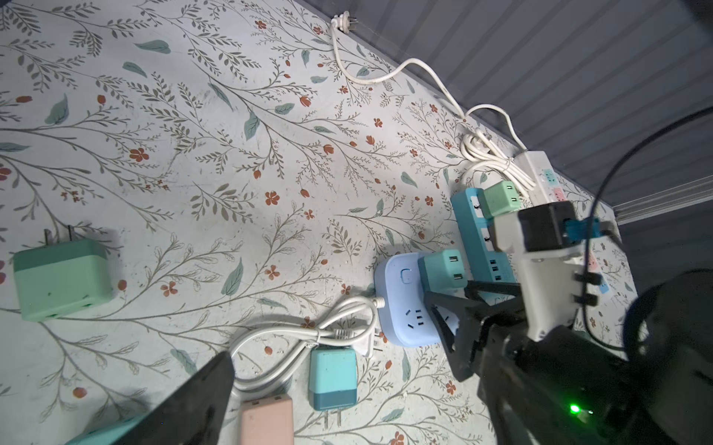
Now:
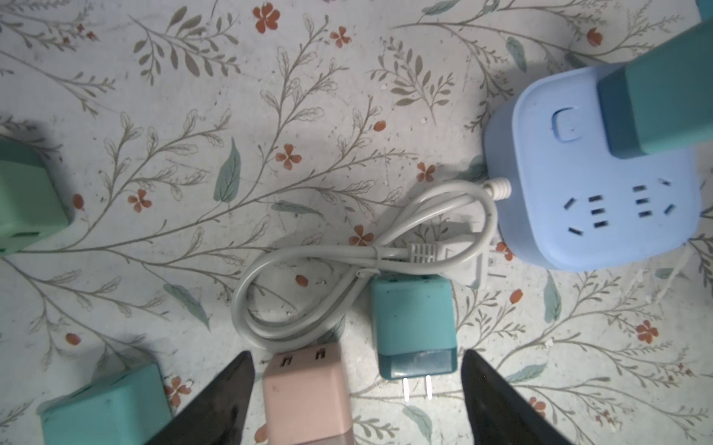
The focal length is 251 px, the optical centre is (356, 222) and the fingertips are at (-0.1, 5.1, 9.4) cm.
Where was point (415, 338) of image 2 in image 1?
[335, 383]
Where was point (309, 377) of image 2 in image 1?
[273, 409]
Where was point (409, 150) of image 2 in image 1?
[338, 276]
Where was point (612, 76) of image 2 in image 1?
[422, 258]
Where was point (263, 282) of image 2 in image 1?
[243, 350]
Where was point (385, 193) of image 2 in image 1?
[323, 298]
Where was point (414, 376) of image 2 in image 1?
[333, 410]
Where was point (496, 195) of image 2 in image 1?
[378, 305]
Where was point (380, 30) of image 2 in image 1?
[329, 215]
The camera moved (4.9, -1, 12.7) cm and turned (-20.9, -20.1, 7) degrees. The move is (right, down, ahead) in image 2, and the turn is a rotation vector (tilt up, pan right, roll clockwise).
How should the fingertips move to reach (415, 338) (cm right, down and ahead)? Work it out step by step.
Match in image 1: (335, 383)
Lens distortion: small, but non-square pixels can throw off triangulation
Depth: about 12.6 cm
Right of the camera: about 2.9 cm
Down from the camera: about 5.5 cm
From the fingertips = (right, down, depth) - fingertips = (2.9, 5.5, 12.6) - (-0.1, 5.1, 9.4) = (3.0, 0.4, 3.2) cm
Between the fingers? no
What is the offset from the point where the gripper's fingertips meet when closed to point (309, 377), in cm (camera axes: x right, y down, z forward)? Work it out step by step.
Match in image 1: (273, 409)
Lens distortion: small
Corrected for the turn = (273, 409) rotated by (20.9, 20.1, -7) degrees = (384, 291)
Shift in y = 291 - 377 = -86 px
Pixels from centre = 291 - 222 = 69 px
Depth = (focal length * move down - pixels from centre * move ahead) / shift = (251 * (-1) - 69 * 12.7) / (-86) = (-251 - 876.3) / (-86) = -1127.3 / (-86) = 13.1 cm
Right of the camera: about -2.5 cm
Down from the camera: about 7.6 cm
From the fingertips = (right, down, depth) - fingertips = (-2.5, 7.6, 13.1) - (-0.1, 5.1, 9.4) = (-2.4, 2.5, 3.7) cm
Between the fingers? no
